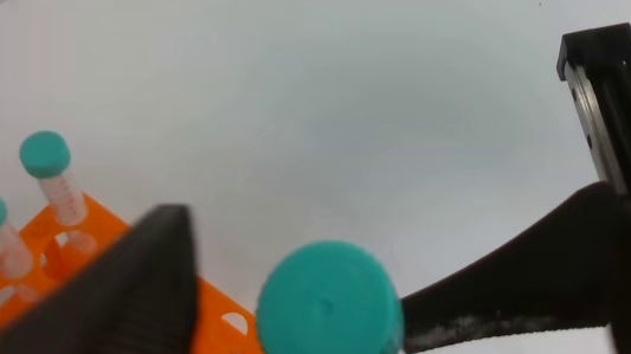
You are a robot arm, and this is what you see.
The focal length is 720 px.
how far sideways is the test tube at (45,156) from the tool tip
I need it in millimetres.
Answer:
left: 158
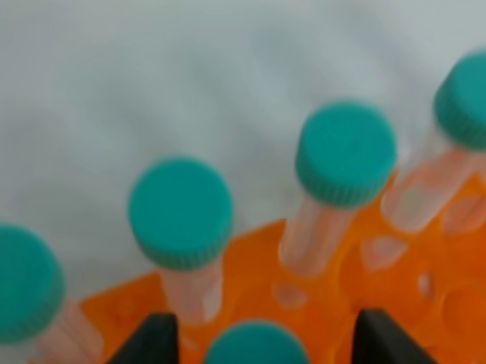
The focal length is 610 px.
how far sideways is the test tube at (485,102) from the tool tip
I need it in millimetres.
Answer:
right: 54
